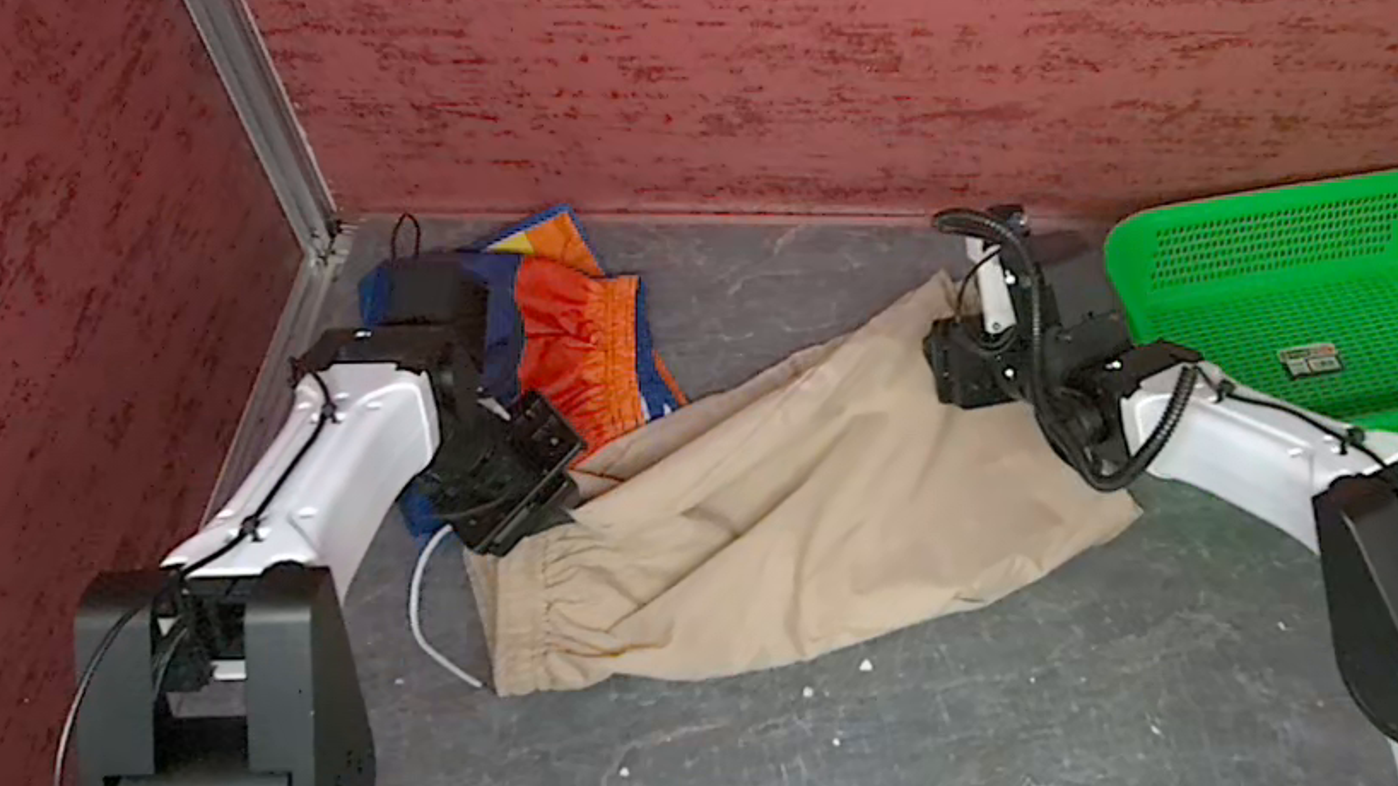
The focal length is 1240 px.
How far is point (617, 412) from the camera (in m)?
1.029
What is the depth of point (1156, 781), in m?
0.890
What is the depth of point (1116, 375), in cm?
77.2
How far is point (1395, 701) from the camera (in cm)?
55.4
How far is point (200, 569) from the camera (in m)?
0.484
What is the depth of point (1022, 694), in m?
0.928
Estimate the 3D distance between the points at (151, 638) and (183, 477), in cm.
63.2
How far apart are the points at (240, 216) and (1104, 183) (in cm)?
82.4
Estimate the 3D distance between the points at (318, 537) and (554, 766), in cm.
43.1
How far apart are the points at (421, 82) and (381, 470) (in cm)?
64.6
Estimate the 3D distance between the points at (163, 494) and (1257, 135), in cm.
101.6
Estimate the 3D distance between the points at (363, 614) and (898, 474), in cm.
43.6
